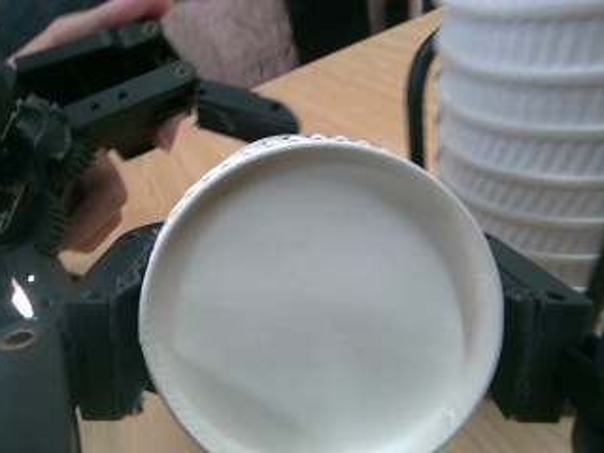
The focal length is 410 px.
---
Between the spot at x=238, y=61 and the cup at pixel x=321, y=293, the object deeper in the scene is the spot at x=238, y=61.
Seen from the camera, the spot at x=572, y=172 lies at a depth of 12 cm.
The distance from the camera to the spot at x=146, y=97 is 14 cm.
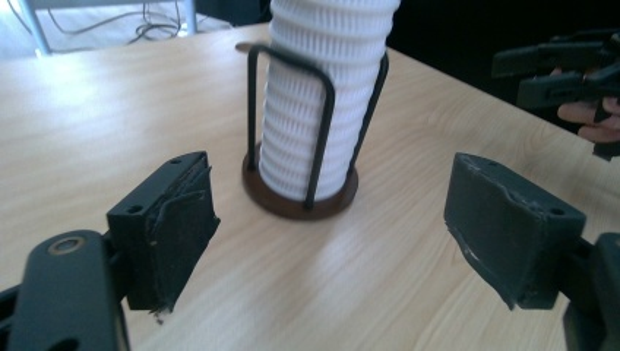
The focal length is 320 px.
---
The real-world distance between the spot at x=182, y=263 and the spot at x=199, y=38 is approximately 50 cm.
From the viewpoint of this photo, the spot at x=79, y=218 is 23 cm away.
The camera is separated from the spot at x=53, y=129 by 29 cm.
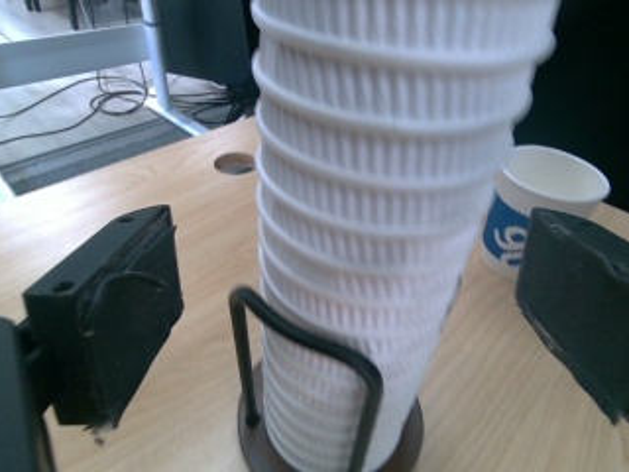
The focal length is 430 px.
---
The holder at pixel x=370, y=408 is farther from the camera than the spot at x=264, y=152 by 3 cm.
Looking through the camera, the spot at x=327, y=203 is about 11 cm away.
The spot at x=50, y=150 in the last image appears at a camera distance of 166 cm.
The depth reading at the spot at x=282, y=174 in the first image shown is 7 cm.
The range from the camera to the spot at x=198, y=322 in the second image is 19 cm.
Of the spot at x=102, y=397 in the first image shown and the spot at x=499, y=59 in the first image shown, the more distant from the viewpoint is the spot at x=499, y=59 in the first image shown.
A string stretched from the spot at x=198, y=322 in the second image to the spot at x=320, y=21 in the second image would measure 19 cm.
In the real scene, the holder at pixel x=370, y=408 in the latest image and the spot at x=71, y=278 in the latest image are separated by 12 cm, point to point.
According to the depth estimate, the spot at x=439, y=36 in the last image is 8 cm from the camera.
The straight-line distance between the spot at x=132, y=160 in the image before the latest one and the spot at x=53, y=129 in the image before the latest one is 9 cm.
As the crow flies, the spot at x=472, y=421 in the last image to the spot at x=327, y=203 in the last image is 21 cm.
